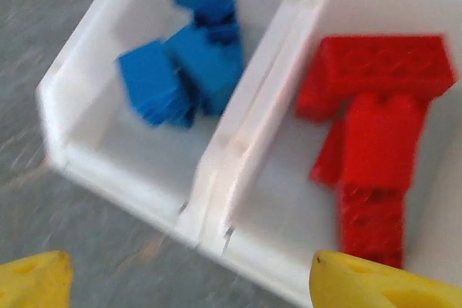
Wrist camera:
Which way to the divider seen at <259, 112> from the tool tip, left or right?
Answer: Right
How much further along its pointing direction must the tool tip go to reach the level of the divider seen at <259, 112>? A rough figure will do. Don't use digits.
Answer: Ninety-four millimetres
